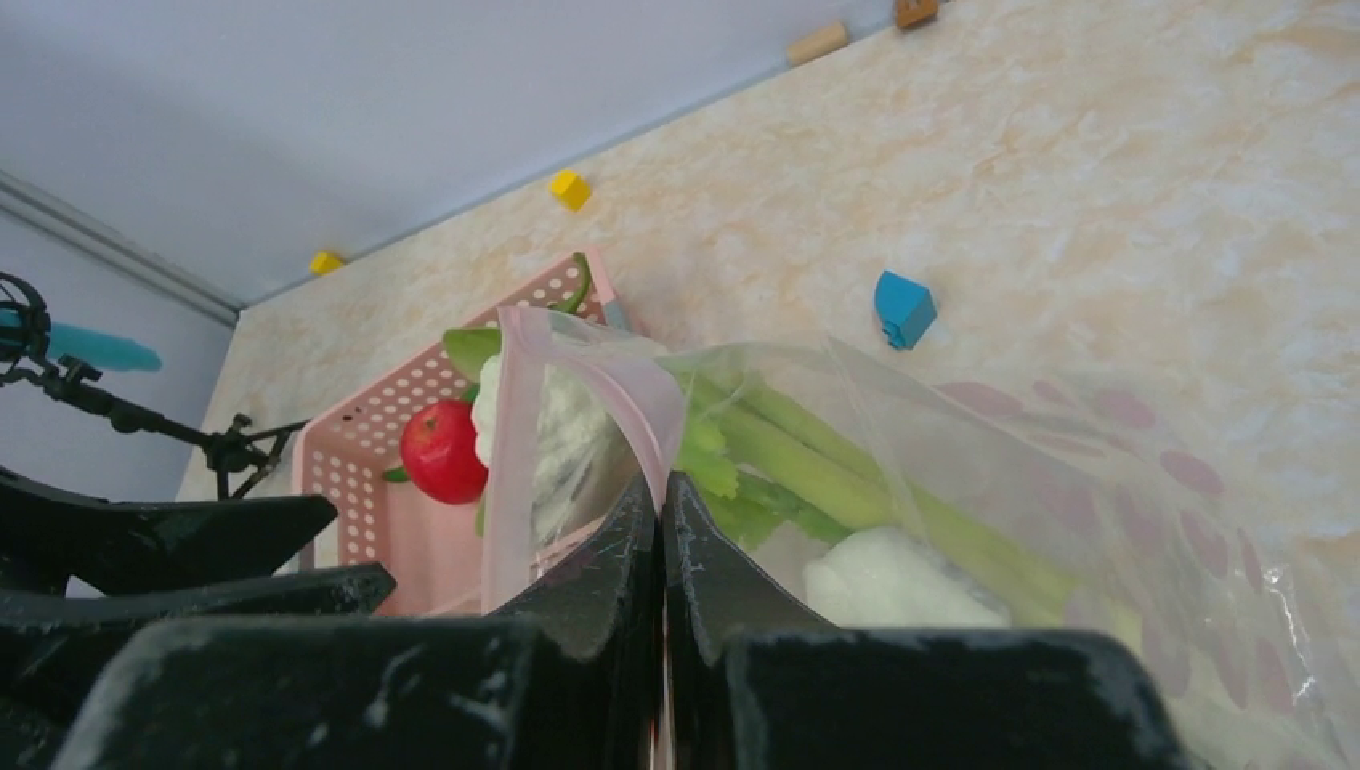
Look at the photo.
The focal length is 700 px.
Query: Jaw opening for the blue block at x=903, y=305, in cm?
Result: 3.7 cm.
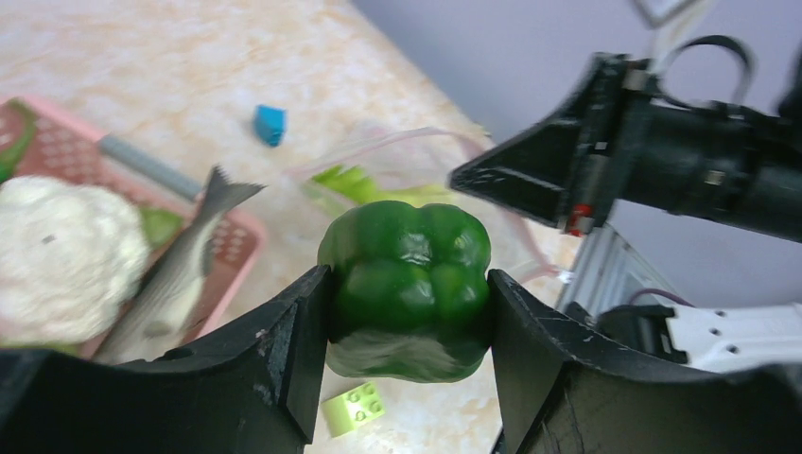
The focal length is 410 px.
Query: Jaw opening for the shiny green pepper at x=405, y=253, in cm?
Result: 4.6 cm.
